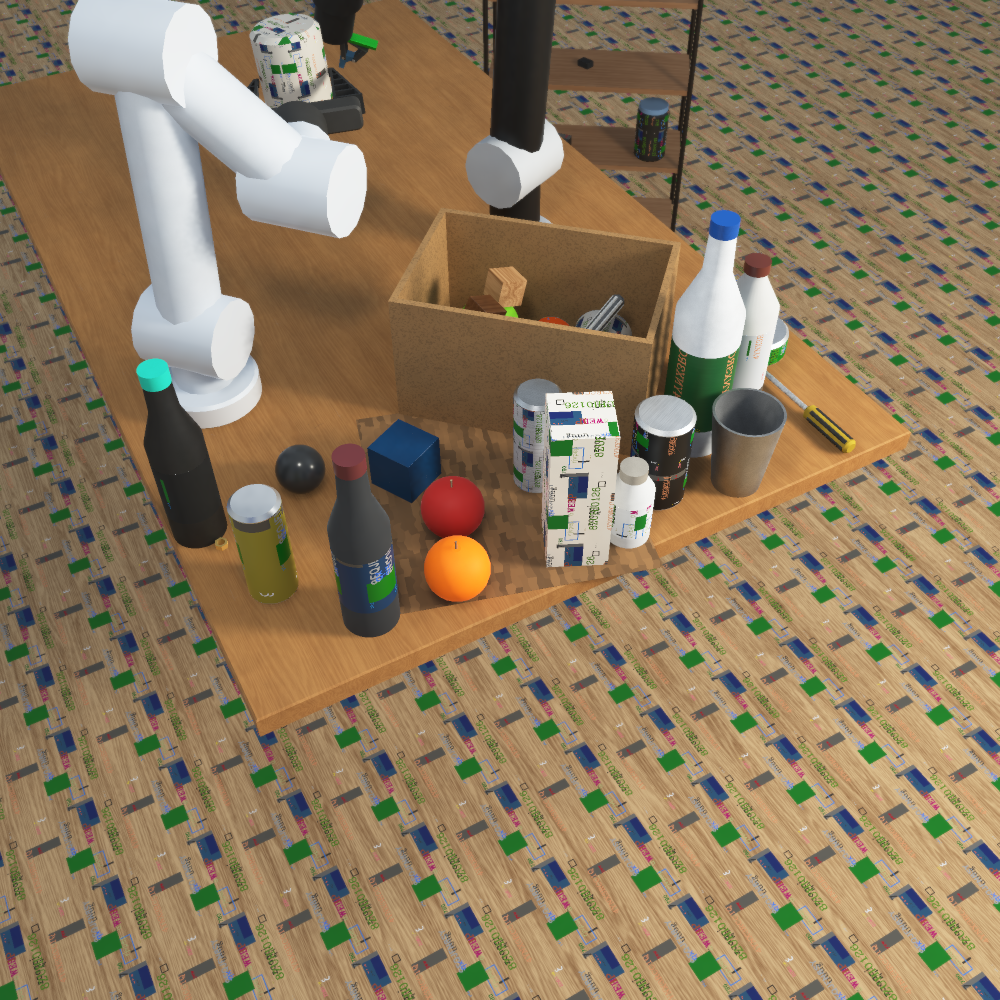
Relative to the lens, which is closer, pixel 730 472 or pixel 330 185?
pixel 330 185

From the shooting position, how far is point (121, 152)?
181.4 cm

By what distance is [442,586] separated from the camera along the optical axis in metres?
1.13

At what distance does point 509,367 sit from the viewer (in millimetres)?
1270

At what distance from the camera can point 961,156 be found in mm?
3600

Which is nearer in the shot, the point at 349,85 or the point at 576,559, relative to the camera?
the point at 576,559

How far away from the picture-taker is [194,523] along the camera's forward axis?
3.918 feet

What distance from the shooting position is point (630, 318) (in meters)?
1.41

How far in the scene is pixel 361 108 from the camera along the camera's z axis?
1.32m

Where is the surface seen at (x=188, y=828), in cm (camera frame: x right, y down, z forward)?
(-56.0, 59.1, 199.8)

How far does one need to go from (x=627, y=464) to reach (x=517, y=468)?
0.15 meters

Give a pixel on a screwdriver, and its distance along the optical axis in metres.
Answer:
(819, 420), 1.333 metres

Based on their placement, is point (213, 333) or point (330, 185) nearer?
point (330, 185)

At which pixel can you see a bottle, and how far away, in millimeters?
[632,504], 1167 millimeters

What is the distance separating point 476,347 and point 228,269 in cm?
50.9

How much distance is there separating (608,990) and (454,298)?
113.6cm

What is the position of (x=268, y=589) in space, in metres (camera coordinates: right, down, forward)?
(-0.239, 0.092, 1.145)

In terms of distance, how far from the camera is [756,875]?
1931 millimetres

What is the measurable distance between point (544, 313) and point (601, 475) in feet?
1.34
